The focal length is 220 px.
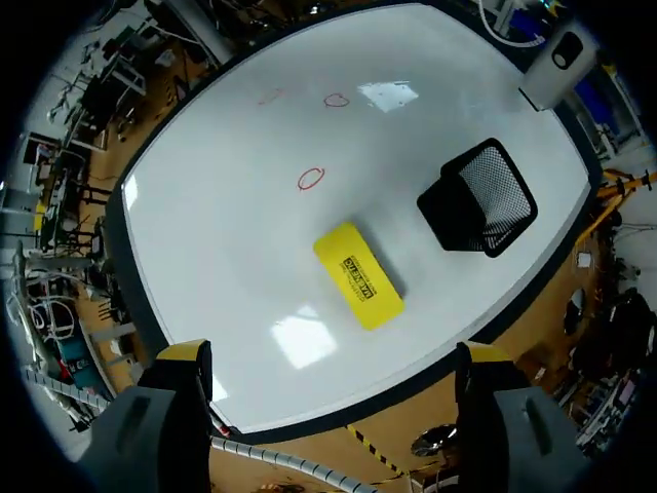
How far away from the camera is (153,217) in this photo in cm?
28.2

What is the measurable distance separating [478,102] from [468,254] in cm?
24.3

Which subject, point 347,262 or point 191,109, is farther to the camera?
point 191,109

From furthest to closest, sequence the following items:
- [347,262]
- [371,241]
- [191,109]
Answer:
1. [191,109]
2. [371,241]
3. [347,262]

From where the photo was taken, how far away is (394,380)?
232 millimetres

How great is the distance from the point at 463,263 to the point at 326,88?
0.30 m

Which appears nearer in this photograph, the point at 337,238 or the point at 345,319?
the point at 337,238

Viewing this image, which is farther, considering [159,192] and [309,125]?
[159,192]

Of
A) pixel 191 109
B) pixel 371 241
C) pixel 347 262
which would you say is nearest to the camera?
pixel 347 262

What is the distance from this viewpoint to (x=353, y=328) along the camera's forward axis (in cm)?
24.0

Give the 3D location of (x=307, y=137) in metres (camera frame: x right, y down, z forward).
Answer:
(-0.034, -0.146, 0.249)

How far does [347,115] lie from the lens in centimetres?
24.3

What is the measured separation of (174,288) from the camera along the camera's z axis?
0.27 meters

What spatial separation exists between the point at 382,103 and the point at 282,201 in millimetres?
190

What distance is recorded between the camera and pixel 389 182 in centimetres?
23.6

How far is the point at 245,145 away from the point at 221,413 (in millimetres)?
441

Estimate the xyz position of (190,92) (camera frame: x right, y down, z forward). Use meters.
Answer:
(-0.301, -0.332, 0.286)

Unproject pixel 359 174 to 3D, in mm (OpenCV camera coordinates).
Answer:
(30, -90, 241)

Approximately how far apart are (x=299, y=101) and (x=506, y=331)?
0.47m

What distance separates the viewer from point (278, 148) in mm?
253

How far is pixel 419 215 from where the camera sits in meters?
0.23

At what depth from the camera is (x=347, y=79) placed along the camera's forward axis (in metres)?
0.24

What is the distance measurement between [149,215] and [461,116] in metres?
0.54
